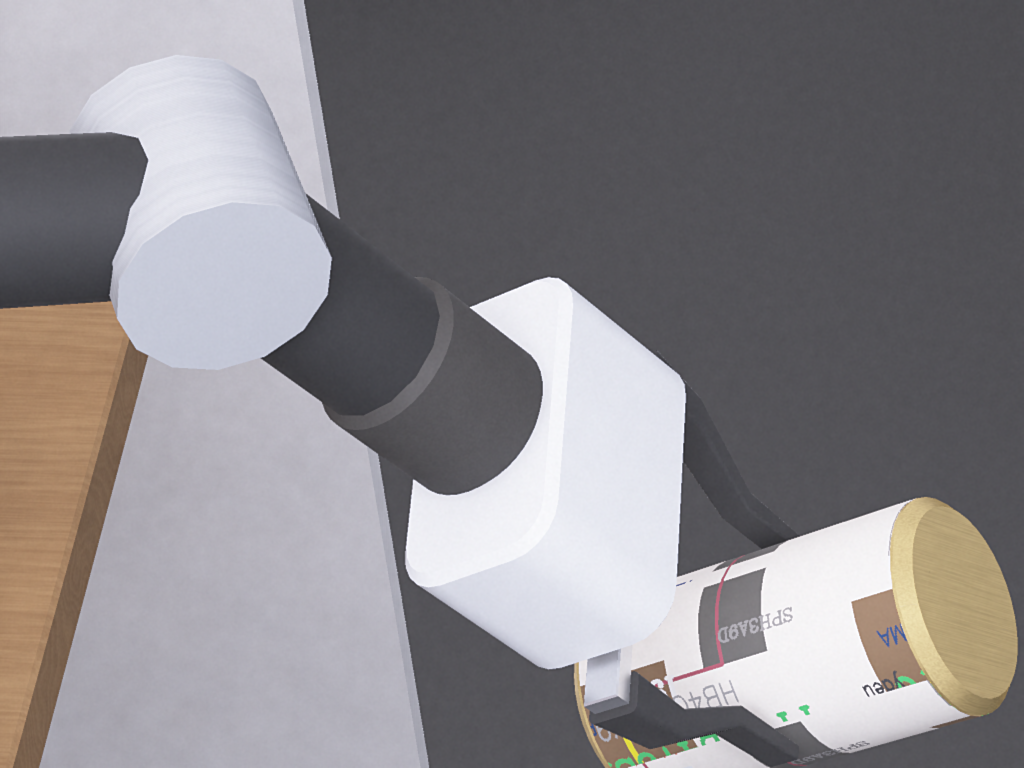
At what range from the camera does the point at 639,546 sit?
84.2 cm

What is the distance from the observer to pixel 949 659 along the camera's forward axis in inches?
35.00

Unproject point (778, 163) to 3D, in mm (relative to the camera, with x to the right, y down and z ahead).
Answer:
(224, -185, 2612)

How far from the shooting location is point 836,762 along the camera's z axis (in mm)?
2180

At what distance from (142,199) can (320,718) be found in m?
1.122

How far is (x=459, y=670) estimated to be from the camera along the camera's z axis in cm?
226.4

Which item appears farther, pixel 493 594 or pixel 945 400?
pixel 945 400

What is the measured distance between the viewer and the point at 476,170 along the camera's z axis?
263.6 cm

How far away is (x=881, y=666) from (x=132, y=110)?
276mm

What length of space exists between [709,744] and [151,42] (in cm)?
64.9

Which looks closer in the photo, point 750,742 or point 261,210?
point 261,210

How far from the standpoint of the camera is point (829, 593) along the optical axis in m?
0.899

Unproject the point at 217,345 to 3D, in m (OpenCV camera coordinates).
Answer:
(-0.073, -0.010, 0.770)

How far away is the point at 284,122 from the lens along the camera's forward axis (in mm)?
1499

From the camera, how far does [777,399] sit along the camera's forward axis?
2.425 meters

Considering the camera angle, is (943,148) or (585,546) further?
(943,148)

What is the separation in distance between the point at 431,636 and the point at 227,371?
68.9 cm
